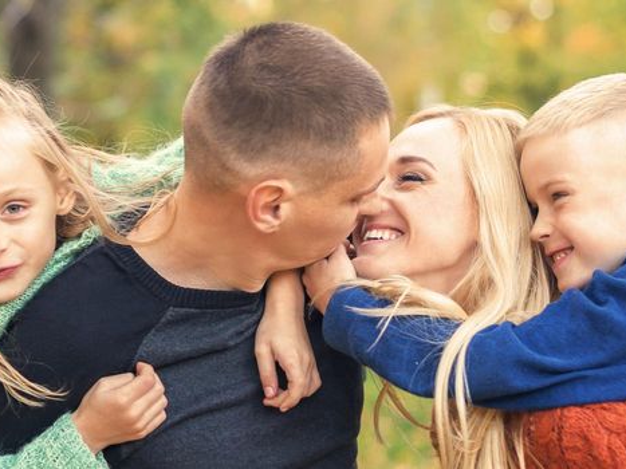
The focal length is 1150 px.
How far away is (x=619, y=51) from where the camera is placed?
77.1 feet

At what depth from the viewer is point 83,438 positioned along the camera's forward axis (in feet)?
8.71

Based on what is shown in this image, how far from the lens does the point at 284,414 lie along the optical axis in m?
2.91

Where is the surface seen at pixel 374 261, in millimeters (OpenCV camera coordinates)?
(157, 70, 2926)

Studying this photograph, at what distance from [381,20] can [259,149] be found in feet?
54.4

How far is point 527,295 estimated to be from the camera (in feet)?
9.63

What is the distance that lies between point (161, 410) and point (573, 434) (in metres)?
0.95

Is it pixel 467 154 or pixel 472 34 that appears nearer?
pixel 467 154

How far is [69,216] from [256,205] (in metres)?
0.55

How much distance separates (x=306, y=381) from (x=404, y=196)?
0.53m

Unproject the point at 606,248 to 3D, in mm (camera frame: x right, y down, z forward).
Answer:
(687, 33, 2683)

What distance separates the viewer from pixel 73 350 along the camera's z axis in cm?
271

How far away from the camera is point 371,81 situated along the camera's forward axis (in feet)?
8.78

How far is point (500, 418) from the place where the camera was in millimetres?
2740

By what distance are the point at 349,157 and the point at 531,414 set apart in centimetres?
73

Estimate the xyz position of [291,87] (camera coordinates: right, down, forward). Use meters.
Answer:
(-0.05, -0.33, 2.60)

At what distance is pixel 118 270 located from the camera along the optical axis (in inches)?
110

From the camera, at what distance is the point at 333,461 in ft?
9.90

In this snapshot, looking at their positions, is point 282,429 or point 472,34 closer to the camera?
point 282,429

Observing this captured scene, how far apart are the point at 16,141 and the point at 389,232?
0.96 meters
